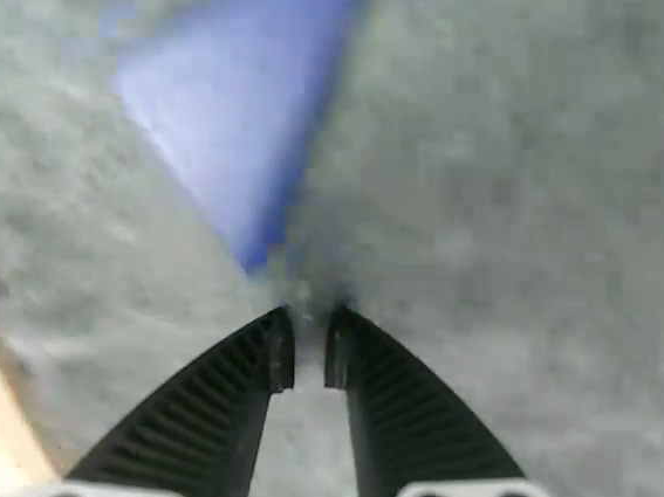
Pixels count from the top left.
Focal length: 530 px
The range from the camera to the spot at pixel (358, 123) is 0.097 meters.
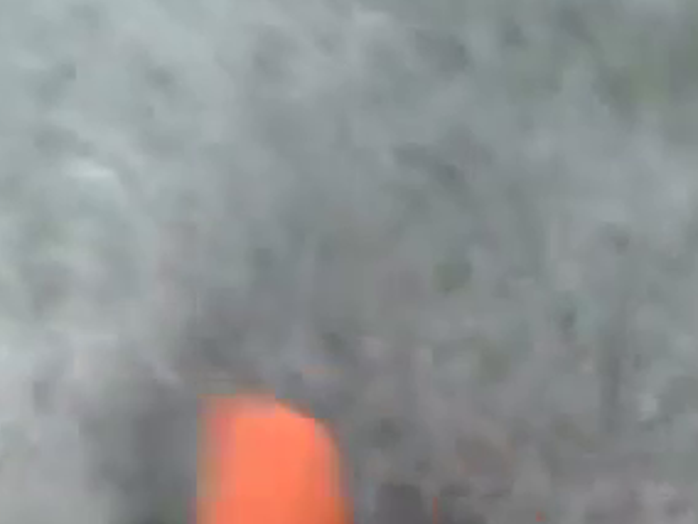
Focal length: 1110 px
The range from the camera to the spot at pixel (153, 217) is 0.105 meters.
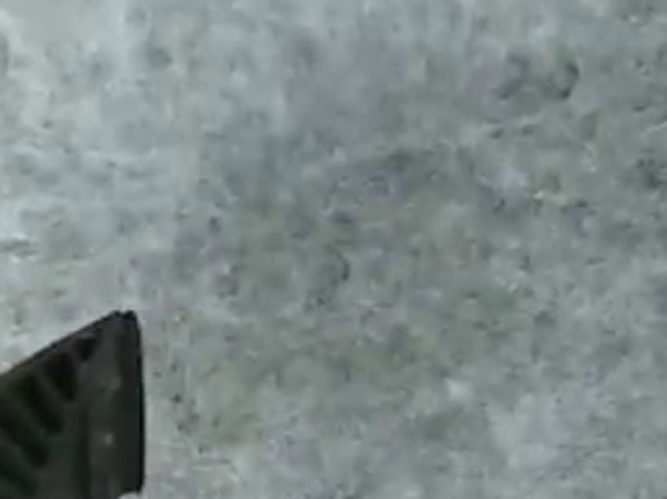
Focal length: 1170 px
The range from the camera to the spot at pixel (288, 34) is 0.145 meters.
